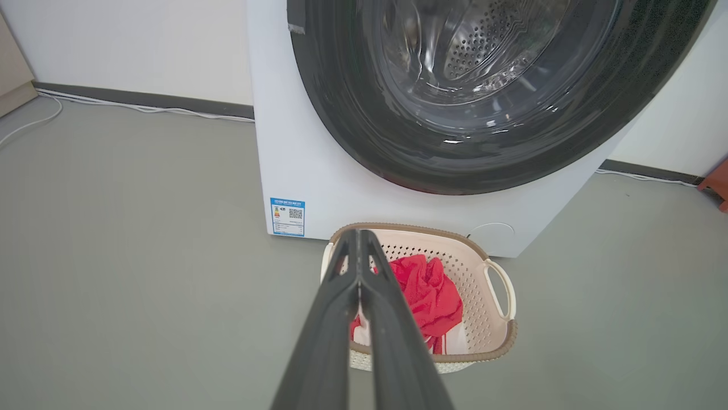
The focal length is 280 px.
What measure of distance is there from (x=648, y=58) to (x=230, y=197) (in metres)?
0.85

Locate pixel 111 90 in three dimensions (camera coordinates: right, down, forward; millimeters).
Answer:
(-952, -479, 1022)

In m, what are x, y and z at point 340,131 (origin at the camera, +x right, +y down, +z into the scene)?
(-0.034, -0.127, 0.418)

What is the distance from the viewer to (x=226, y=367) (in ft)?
1.50

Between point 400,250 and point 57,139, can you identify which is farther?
point 57,139

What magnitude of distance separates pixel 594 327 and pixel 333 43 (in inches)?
31.05

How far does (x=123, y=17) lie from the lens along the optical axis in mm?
860

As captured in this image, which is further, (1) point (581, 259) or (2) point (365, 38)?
(1) point (581, 259)

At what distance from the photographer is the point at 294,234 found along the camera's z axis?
2.092 feet

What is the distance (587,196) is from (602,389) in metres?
0.76

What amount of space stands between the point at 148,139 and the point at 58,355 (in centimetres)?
68.6

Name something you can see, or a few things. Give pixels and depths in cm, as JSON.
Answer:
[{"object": "basket", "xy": [484, 307], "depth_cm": 49.3}]

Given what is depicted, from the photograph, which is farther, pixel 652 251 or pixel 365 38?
pixel 652 251

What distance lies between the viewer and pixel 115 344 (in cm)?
45.6

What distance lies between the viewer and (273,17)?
348 millimetres

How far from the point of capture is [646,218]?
99.7 centimetres

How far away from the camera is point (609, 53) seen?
365 millimetres

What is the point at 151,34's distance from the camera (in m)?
0.89
